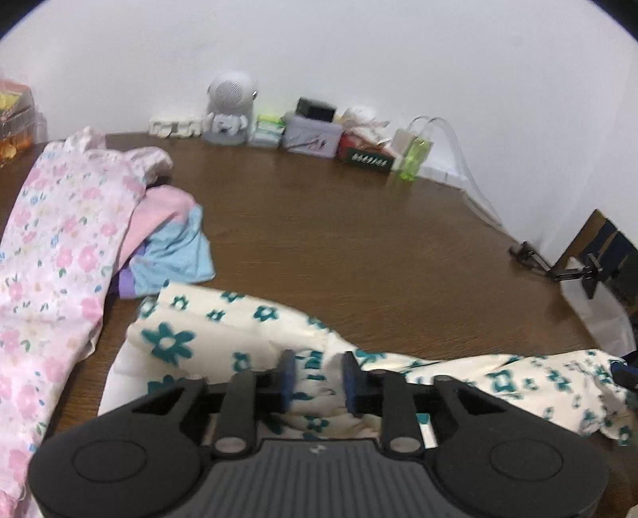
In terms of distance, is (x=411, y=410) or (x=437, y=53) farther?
(x=437, y=53)

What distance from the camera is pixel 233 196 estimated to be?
0.327 m

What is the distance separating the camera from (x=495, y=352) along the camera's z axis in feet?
0.822

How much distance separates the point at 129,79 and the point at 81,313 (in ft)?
1.618

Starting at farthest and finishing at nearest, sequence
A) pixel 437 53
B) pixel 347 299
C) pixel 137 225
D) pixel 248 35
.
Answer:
pixel 437 53, pixel 248 35, pixel 347 299, pixel 137 225

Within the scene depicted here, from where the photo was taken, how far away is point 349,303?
0.808ft

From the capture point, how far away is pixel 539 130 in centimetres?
60.3

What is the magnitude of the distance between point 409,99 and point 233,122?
1.200ft

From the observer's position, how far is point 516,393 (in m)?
0.171

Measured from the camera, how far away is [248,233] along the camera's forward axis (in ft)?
0.921

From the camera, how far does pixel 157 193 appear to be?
0.223 meters

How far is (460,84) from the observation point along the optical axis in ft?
1.641

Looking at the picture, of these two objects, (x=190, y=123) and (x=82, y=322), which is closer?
(x=82, y=322)

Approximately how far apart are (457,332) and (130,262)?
0.928 feet

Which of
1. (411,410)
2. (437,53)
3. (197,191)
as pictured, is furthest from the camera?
(437,53)

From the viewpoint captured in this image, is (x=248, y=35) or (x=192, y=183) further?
(x=248, y=35)

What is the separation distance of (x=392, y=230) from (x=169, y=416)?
1.126 feet

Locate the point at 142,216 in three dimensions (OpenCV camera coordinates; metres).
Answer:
(-0.134, -0.054, 0.193)

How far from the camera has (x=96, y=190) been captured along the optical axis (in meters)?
0.179

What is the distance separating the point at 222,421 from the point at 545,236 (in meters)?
1.290

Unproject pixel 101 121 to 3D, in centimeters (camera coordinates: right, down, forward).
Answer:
(-42.4, -32.4, 39.5)

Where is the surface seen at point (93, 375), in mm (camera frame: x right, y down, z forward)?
(-137, 53, 137)

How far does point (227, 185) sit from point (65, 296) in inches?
9.49
